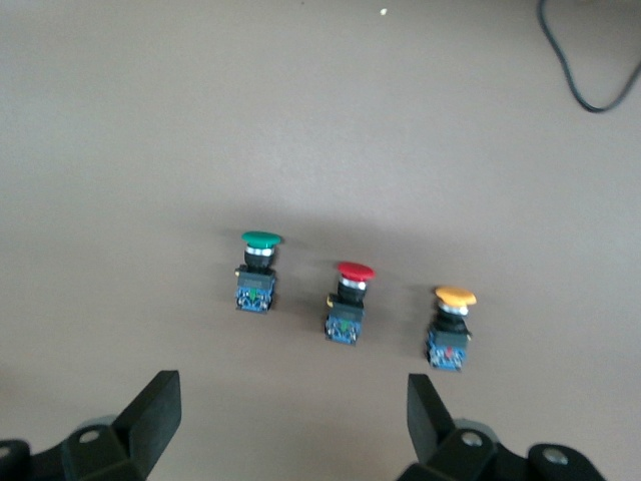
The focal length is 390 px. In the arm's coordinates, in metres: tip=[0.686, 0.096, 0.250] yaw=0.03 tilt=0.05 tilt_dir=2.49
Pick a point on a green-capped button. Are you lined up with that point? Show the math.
Green-capped button: pixel (256, 239)
Where the gripper would land: (319, 277)
Error right in the picture ≈ -0.058 m
Error up in the picture ≈ 0.044 m
Picture right, in the arm's axes = (cos(yaw), sin(yaw)) = (cos(0.03), sin(0.03)) = (1.000, 0.030)
Picture up, in the arm's axes = (-sin(yaw), cos(yaw)) = (-0.030, 1.000)
Move = error right · picture right + error up · picture up = -0.058 · (1.000, 0.030) + 0.044 · (-0.030, 1.000) = (-0.059, 0.042) m
Goal = tip + move = (0.686, 0.096) + (-0.059, 0.042) = (0.627, 0.138) m
Distance to move = √((-0.059)² + 0.042²) = 0.072 m
Lined up (within 0.02 m)? 0.072 ≥ 0.02, so no
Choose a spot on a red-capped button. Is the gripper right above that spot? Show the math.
Red-capped button: pixel (353, 271)
Where the gripper would land: (319, 277)
Error right in the picture ≈ 0.034 m
Error up in the picture ≈ 0.011 m
Picture right, in the arm's axes = (cos(yaw), sin(yaw)) = (cos(0.03), sin(0.03)) = (1.000, 0.030)
Picture up, in the arm's axes = (-sin(yaw), cos(yaw)) = (-0.030, 1.000)
Move = error right · picture right + error up · picture up = 0.034 · (1.000, 0.030) + 0.011 · (-0.030, 1.000) = (0.034, 0.012) m
Goal = tip + move = (0.686, 0.096) + (0.034, 0.012) = (0.720, 0.108) m
Distance to move = √(0.034² + 0.012²) = 0.036 m
Lined up (within 0.02 m)? 0.036 ≥ 0.02, so no
